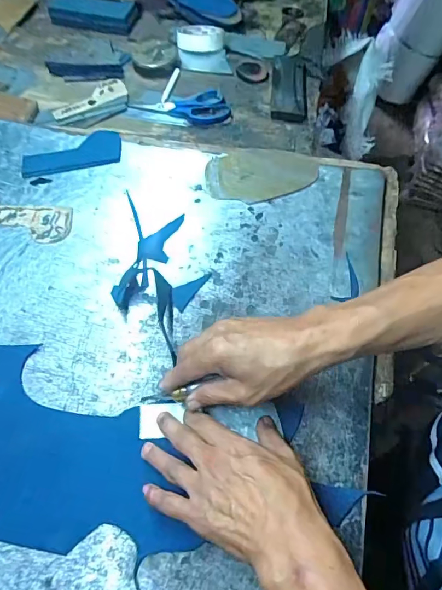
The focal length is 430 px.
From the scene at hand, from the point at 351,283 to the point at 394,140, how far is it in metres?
1.91

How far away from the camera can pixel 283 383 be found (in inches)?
13.44

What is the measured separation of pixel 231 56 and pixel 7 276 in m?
0.55

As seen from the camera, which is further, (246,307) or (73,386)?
(246,307)

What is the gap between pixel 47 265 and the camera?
0.50 meters

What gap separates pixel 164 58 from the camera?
0.71 m

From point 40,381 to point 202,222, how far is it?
258 mm

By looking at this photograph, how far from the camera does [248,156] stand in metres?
0.57

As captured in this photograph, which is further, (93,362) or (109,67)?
(109,67)

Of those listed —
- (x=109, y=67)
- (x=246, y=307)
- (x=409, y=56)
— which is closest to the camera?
(x=246, y=307)

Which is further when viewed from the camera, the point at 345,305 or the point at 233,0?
the point at 233,0

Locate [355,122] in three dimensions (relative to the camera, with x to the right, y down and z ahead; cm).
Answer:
(31.8, -40.9, 100.6)

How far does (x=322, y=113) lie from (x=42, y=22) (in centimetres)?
66.6

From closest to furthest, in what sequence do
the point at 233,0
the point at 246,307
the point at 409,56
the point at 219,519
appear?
1. the point at 219,519
2. the point at 246,307
3. the point at 233,0
4. the point at 409,56

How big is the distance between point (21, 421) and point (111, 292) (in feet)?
0.52

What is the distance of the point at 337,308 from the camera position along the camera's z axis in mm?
349

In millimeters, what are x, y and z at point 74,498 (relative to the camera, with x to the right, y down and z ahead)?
(-131, 181, 379)

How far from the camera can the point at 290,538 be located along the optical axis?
27.1cm

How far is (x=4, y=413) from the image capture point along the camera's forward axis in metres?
0.41

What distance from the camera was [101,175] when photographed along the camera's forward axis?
0.57 meters

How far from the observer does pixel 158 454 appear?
0.37 m

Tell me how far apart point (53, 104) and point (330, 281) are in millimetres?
530

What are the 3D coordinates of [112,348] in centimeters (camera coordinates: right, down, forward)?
(-11.4, 5.7, 44.8)
